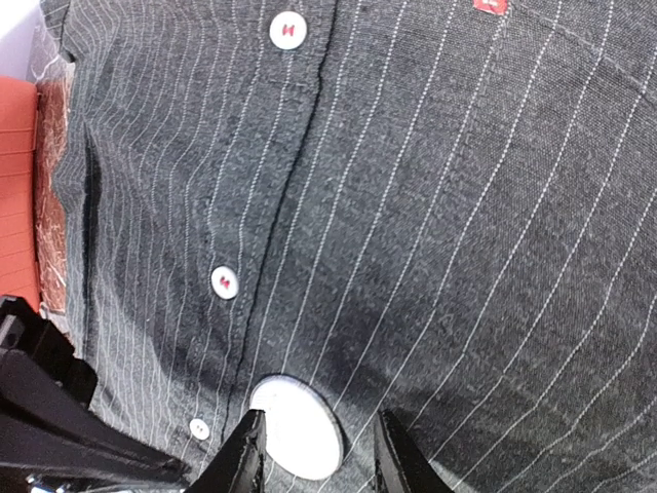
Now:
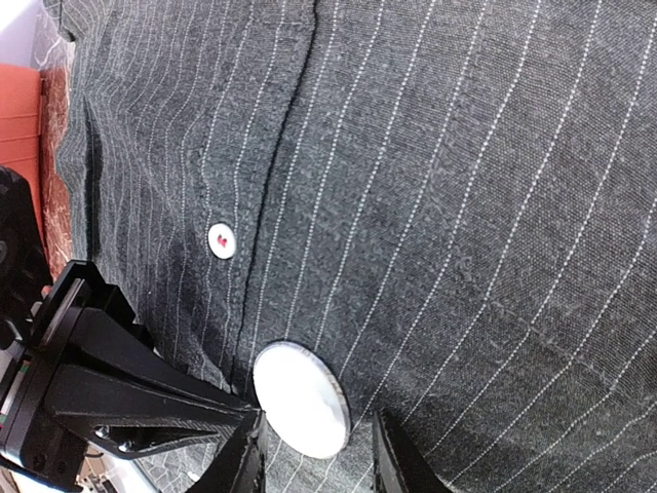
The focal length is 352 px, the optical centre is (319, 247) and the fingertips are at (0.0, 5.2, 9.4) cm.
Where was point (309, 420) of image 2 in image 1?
[304, 445]
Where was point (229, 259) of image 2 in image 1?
[231, 299]
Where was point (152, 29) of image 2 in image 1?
[156, 64]
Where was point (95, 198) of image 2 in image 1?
[93, 223]
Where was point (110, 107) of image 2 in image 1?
[112, 139]
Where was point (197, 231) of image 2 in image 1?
[200, 271]
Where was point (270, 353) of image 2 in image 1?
[267, 385]
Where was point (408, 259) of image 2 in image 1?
[397, 313]
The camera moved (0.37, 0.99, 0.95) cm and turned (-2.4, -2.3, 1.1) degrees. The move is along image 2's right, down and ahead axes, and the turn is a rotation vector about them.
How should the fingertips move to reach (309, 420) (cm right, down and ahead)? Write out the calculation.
Match in image 1: (304, 445)
Lens distortion: noticeable, but triangulation still works here
With the camera's turn undone = (304, 445) rotated by (2.4, 2.3, -1.1) degrees = (322, 426)
Disparity in x = 322 - 309 = 13 px
Pixels from centre = 322 - 319 = 3 px
Depth = (focal length * move right - pixels from centre * move ahead) / disparity = (352 * 0.37 - 3 * 0.95) / 13 = (130.24 - 2.85) / 13 = 127.39 / 13 = 9.8 cm
Right of the camera: about -0.3 cm
Down from the camera: about 5.2 cm
From the fingertips = (right, down, depth) - fingertips = (-0.3, 5.2, 9.8) - (0.0, 5.2, 9.4) = (-0.3, 0.0, 0.4) cm
If I closed now, would that point be between the fingertips? yes
